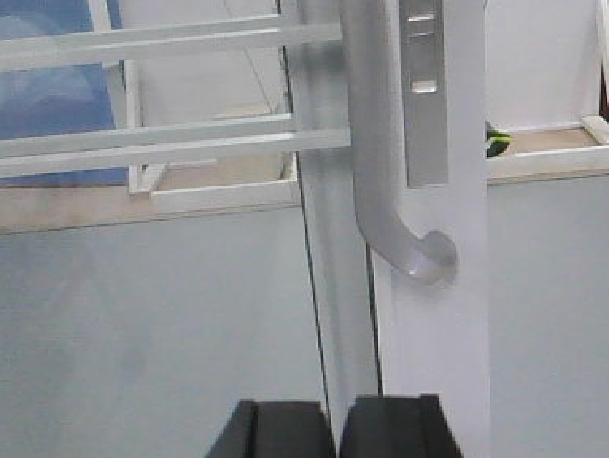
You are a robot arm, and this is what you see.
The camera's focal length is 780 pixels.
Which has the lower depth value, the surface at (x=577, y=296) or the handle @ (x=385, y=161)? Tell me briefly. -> Pretty sure it's the handle @ (x=385, y=161).
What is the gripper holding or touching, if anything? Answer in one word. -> Nothing
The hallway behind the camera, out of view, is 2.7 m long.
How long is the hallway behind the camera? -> 2.7 m
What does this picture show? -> It shows a light-coloured door with a curved grey handle beside pale panels and horizontal rails, with dark gripper tips at the bottom edge.
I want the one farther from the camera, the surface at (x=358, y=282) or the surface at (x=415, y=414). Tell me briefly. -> It would be the surface at (x=358, y=282).
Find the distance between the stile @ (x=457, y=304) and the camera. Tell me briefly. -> Depth: 54.8 centimeters.
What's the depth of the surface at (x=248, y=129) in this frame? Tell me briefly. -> Around 49.8 centimeters.
